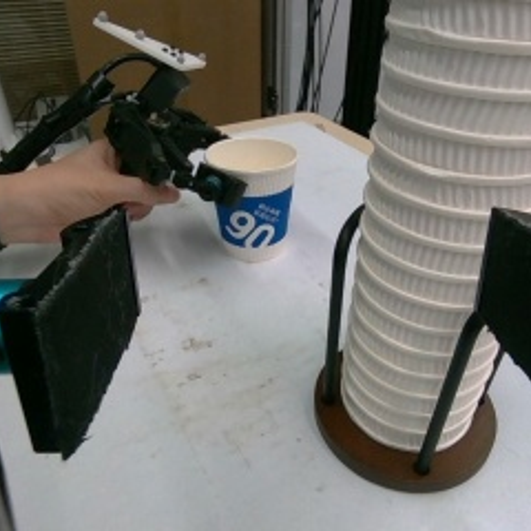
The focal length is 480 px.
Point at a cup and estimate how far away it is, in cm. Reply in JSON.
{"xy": [228, 153], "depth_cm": 41.6}
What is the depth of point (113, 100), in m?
0.390
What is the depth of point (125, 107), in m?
0.384
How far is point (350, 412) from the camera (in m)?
0.276
